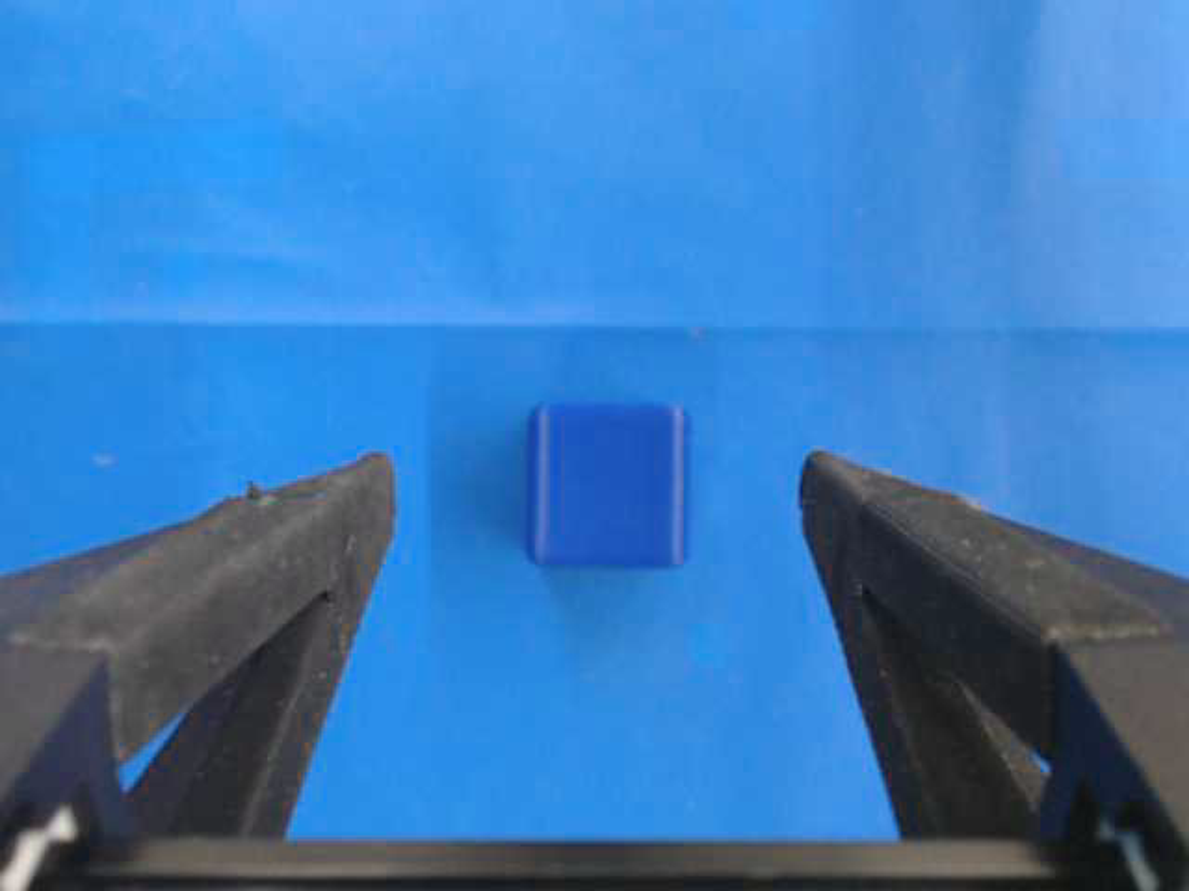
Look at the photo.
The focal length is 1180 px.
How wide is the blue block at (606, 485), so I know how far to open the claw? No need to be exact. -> About 39 mm.
